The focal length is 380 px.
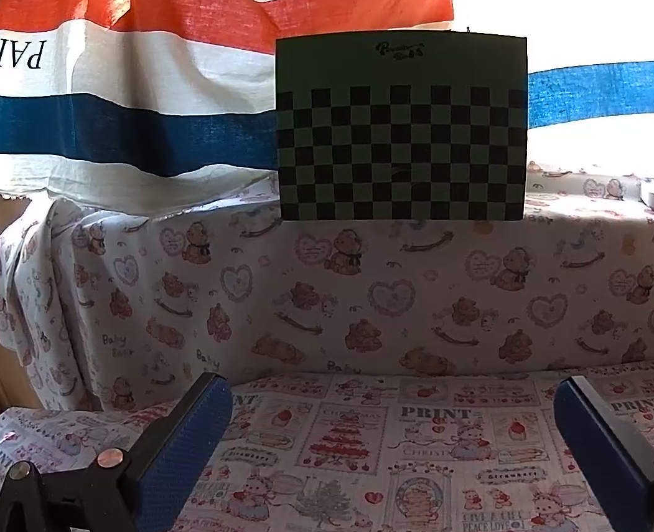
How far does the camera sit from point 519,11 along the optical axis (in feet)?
1.021

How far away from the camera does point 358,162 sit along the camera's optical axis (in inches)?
9.90

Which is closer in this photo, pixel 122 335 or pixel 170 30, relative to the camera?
pixel 170 30

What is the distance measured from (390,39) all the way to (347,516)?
0.294m

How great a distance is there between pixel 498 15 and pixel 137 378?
564mm

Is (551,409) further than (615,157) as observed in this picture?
No

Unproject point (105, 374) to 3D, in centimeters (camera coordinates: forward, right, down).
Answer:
(36.0, -24.9, 11.6)

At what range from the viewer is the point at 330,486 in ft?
0.683

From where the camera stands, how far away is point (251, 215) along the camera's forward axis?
12.12 inches

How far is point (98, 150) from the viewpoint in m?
0.303

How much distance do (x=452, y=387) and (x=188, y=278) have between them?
25.0 centimetres

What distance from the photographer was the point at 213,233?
31.7 centimetres

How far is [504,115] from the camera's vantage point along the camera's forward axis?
0.220m

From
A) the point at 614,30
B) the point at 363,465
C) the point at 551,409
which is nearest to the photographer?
the point at 363,465

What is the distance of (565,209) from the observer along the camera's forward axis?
0.277m

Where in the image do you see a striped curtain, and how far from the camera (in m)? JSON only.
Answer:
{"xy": [205, 6], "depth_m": 0.270}

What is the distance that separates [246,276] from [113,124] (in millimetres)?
198

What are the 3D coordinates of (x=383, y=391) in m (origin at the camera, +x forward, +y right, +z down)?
(0.303, 0.045, 0.104)
